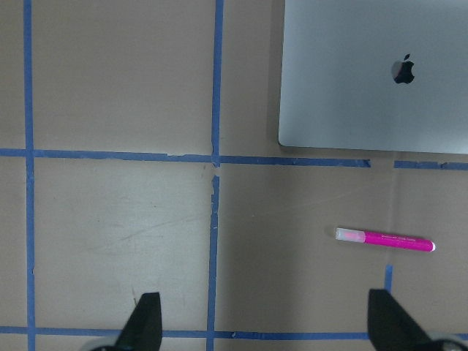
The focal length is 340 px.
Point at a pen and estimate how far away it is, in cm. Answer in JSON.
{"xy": [384, 239], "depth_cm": 45.3}
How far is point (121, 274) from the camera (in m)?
0.46
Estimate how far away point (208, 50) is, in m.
0.44
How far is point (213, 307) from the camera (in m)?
0.46
